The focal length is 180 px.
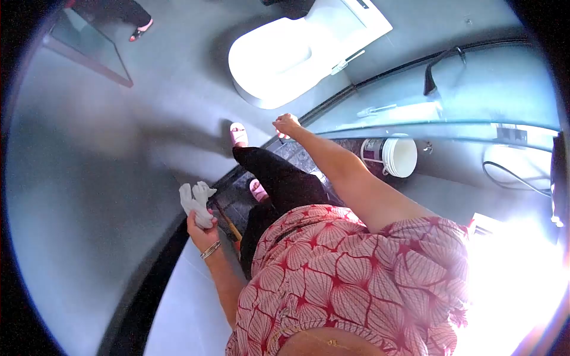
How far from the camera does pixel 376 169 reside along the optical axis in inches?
48.99

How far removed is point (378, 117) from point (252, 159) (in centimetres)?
88.4

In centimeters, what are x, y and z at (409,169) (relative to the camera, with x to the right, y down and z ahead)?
(83.5, -5.4, 103.9)

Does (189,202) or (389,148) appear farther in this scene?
(389,148)

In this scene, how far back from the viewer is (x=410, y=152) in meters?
1.03

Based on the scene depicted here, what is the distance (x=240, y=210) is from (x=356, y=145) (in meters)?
1.02

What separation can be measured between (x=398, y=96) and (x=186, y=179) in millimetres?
1461

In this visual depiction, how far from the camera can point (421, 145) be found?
994 millimetres

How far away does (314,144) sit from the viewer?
393 millimetres

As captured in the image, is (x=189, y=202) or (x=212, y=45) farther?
(x=212, y=45)

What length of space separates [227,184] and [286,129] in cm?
83.3

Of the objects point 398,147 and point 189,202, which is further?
point 398,147

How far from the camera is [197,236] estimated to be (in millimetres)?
391

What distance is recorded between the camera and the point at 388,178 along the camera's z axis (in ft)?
4.04

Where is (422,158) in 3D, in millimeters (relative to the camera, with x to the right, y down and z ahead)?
(936, -129, 989)

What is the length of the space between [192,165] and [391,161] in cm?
125.8

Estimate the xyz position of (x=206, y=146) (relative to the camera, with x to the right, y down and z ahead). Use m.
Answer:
(-0.504, -0.201, 1.074)

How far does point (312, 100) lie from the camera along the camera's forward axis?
48.51 inches

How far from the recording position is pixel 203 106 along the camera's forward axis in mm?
1017

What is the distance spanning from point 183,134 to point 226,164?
353 millimetres

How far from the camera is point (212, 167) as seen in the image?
1110mm
